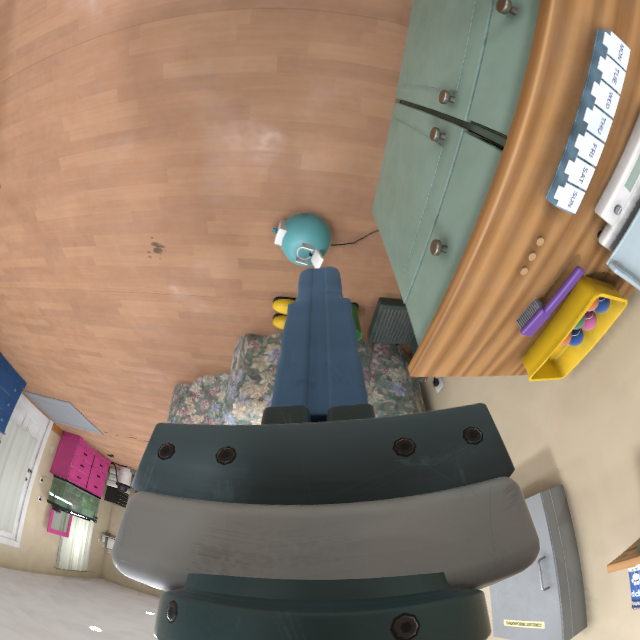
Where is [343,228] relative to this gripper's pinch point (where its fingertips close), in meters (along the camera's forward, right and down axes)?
(1.108, 0.103, -0.379)

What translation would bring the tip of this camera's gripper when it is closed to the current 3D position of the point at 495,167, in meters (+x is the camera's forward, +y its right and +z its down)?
(0.192, 0.263, -0.208)

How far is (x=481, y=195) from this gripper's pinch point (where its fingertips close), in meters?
0.39

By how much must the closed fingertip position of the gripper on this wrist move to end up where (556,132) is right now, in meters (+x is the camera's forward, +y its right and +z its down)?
(0.087, 0.311, -0.225)

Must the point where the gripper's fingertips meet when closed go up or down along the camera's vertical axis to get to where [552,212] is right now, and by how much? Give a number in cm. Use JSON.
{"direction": "up", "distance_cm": 14.1}

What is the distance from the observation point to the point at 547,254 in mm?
394

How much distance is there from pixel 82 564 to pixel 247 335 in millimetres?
5852

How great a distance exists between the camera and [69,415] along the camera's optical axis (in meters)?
2.86

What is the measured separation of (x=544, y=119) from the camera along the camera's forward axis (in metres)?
0.24

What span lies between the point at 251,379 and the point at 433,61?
5.009ft

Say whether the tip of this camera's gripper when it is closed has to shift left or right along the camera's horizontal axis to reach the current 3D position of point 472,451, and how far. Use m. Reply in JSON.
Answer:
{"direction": "right", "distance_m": 0.030}

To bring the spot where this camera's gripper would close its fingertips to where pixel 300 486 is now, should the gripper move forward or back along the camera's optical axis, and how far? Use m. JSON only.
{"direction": "back", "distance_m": 0.117}

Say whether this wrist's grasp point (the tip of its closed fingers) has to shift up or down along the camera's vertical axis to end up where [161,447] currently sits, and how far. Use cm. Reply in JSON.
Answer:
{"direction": "down", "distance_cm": 5.1}

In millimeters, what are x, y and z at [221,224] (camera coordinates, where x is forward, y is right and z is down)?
(1239, -436, -422)

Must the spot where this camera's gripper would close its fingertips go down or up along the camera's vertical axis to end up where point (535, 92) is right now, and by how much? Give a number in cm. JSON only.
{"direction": "up", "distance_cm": 25.4}

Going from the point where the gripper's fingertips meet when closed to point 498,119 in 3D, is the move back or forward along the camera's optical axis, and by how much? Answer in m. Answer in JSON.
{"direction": "forward", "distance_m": 0.163}

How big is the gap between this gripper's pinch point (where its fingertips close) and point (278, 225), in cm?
117.1

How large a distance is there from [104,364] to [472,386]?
8.423ft

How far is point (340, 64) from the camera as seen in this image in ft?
2.56

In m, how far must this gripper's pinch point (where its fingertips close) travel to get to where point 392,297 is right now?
1.45
